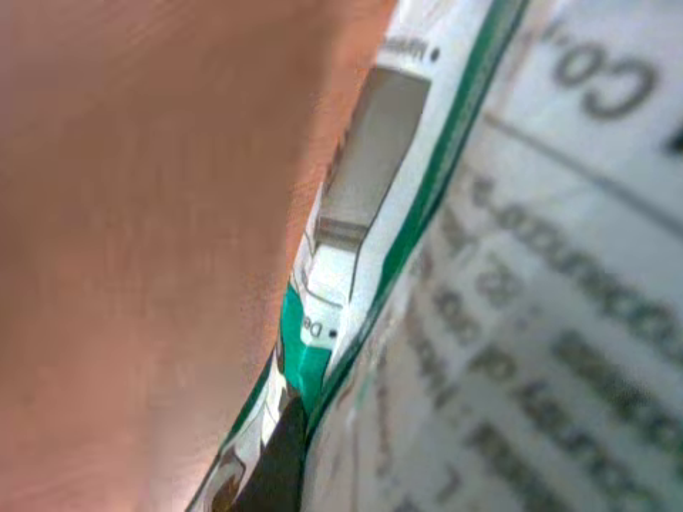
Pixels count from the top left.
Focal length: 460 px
**How far away from the viewer does pixel (178, 374) sit?**
Looks like 7.7 inches.

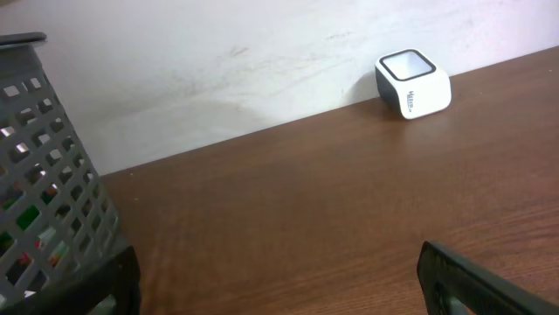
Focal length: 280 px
**How far away from the viewer does pixel (272, 169) sit?**
Looks like 19.2 inches.

